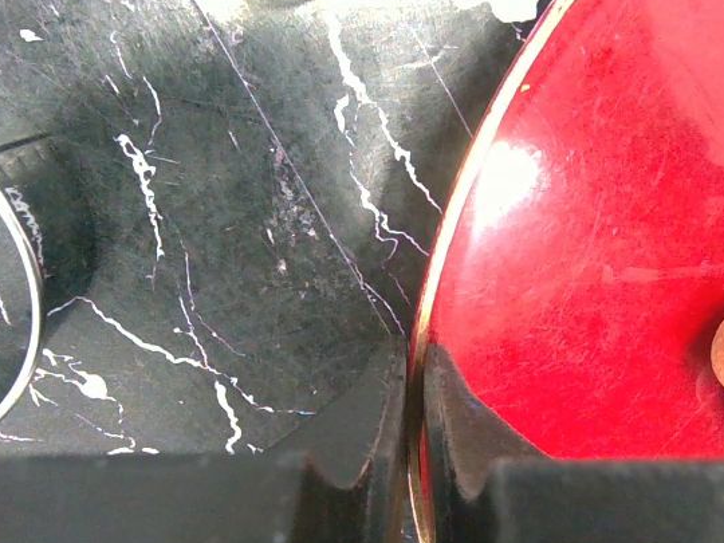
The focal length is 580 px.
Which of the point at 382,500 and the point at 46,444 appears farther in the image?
the point at 46,444

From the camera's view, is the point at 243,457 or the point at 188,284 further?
the point at 188,284

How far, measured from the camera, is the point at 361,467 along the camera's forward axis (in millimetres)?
71

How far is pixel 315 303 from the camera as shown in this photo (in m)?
0.14

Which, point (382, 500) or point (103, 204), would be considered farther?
point (103, 204)

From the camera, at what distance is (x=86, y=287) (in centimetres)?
13.6

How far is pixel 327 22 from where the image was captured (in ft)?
0.40

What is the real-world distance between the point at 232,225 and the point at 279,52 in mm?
39

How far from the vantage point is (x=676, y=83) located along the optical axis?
132 millimetres

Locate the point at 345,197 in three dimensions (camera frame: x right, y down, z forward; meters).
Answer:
(-0.003, -0.017, 0.136)

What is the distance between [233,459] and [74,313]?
4.62 inches

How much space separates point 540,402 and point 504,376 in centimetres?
1.5

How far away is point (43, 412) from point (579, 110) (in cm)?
14.5

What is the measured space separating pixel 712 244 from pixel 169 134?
0.14 m

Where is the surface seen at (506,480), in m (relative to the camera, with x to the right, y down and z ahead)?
(0.008, 0.012, 0.033)

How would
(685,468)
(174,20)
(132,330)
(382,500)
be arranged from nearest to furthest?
1. (685,468)
2. (382,500)
3. (174,20)
4. (132,330)

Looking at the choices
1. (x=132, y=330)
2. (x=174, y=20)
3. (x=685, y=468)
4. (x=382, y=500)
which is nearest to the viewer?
(x=685, y=468)

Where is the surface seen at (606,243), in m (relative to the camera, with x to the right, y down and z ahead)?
(0.063, -0.007, 0.144)

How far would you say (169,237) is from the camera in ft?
0.44

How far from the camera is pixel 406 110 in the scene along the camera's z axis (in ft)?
0.43

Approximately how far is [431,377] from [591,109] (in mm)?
73

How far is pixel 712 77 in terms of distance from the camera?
13.2 cm

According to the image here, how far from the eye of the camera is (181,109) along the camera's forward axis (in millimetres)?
126
